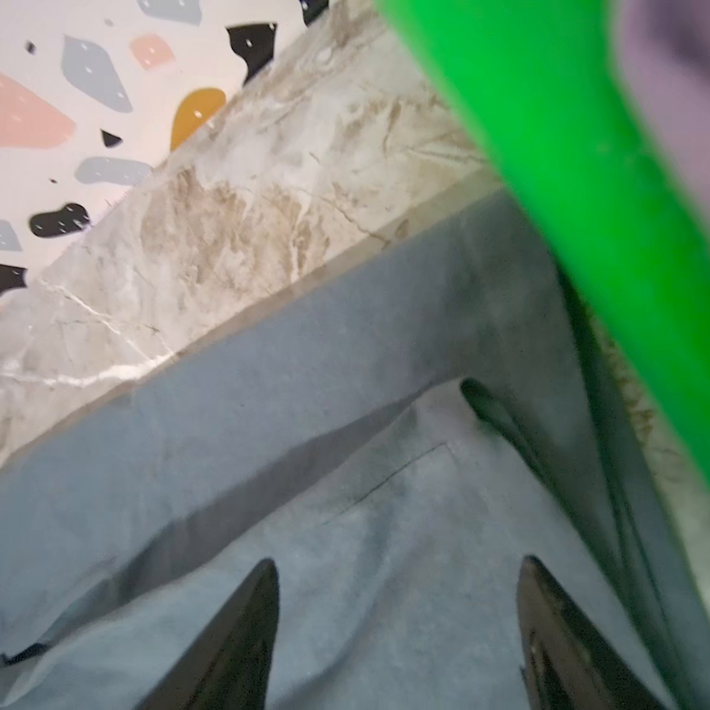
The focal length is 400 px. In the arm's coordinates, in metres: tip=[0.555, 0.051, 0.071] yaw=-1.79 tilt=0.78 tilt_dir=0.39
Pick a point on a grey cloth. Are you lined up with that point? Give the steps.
Grey cloth: pixel (10, 578)
Spot straight below the gripper: (451, 537)
Gap right in the picture: about -0.308 m
Gap up in the picture: about -0.062 m
Picture right, in the arm's axes = (cos(yaw), sin(yaw)) = (cos(-1.79), sin(-1.79)) = (-0.217, -0.976)
Picture up, in the arm's axes = (-sin(yaw), cos(yaw)) = (0.976, -0.217)
Move = gap right * picture right + gap up * picture up = -0.308 * (-0.217, -0.976) + (-0.062) * (0.976, -0.217) = (0.006, 0.314) m
Target = tip + move = (0.555, 0.051) + (0.006, 0.314) = (0.561, 0.365) m
Distance to move = sqrt(0.006^2 + 0.314^2) = 0.314 m
Lined up (within 0.02 m)? 0.314 >= 0.02, so no
